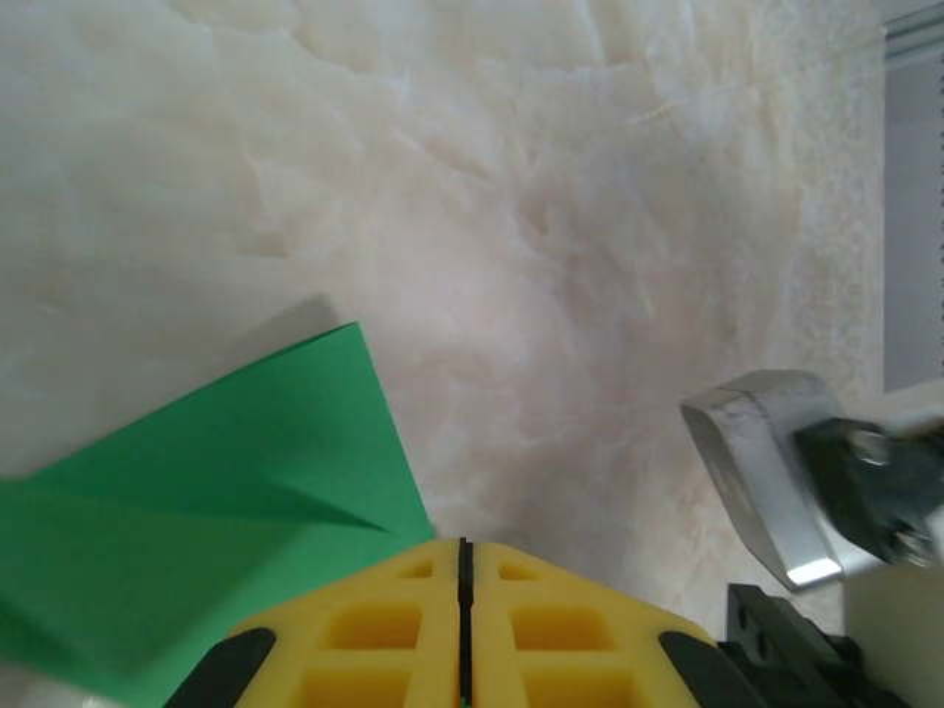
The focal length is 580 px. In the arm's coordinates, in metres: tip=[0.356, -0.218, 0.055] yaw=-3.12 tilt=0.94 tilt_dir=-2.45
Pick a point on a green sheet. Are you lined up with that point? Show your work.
Green sheet: at (263, 487)
Going straight down, the gripper lands at: (331, 532)
Gap right in the image ~ -0.016 m
Gap up in the image ~ 0.010 m
Image right, in the arm's axes = (cos(yaw), sin(yaw)) = (cos(-3.12), sin(-3.12)) = (-1.000, -0.022)
Image up, in the arm's axes = (-sin(yaw), cos(yaw)) = (0.022, -1.000)
Move = gap right * image right + gap up * image up = -0.016 * (-1.000, -0.022) + 0.010 * (0.022, -1.000) = (0.016, -0.010) m
New position = tip + move = (0.356, -0.218) + (0.016, -0.010) = (0.372, -0.228) m
Distance to move = sqrt(0.016**2 + (-0.010)**2) = 0.019 m
Lined up (within 0.02 m)? 0.019 < 0.02, so yes
